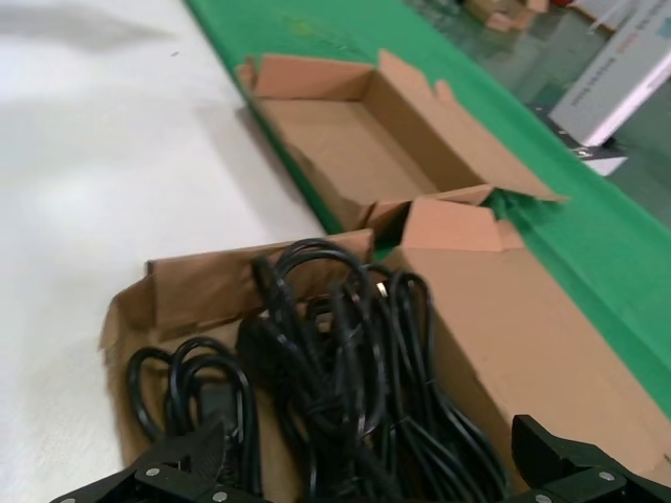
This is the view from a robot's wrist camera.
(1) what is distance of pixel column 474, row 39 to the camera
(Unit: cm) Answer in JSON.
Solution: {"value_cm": 392.3}
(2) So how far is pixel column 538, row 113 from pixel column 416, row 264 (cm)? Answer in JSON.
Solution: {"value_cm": 237.9}
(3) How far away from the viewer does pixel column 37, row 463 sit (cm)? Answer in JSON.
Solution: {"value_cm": 21.7}
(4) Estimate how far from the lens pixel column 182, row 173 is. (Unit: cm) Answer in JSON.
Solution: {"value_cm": 38.7}
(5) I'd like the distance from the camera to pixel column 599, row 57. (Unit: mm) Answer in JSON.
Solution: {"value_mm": 2078}
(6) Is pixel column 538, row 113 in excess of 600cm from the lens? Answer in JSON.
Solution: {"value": false}
